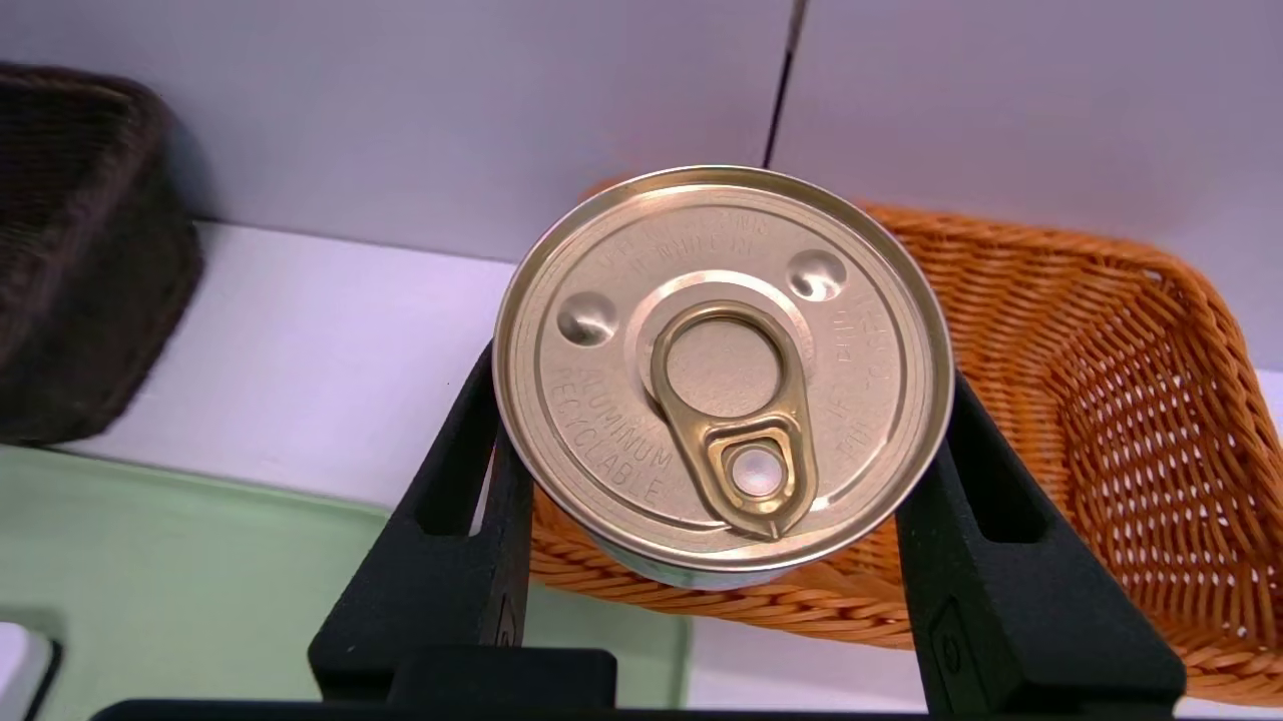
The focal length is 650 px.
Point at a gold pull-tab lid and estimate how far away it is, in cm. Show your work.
Location: (746, 454)
Opposite edges: (695, 306), (793, 526)
Size in the image = √((793 − 695)² + (526 − 306)²) = 241 px
Physical size ≈ 3.5 cm
Distance from the camera = focal length × physical size ÷ size in the image = 650 × 3.5 ÷ 241 = 9.4 cm
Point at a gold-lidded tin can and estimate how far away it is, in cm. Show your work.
Location: (724, 358)
Opposite edges: (528, 466), (920, 270)
Size in the image = √((920 − 528)² + (466 − 270)²) = 438 px
Physical size ≈ 6.8 cm
Distance from the camera = focal length × physical size ÷ size in the image = 650 × 6.8 ÷ 438 = 10.1 cm
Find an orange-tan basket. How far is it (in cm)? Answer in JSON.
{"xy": [1098, 338], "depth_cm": 32.3}
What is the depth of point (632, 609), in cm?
29.9
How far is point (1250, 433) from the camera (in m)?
0.254
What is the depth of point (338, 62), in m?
0.303
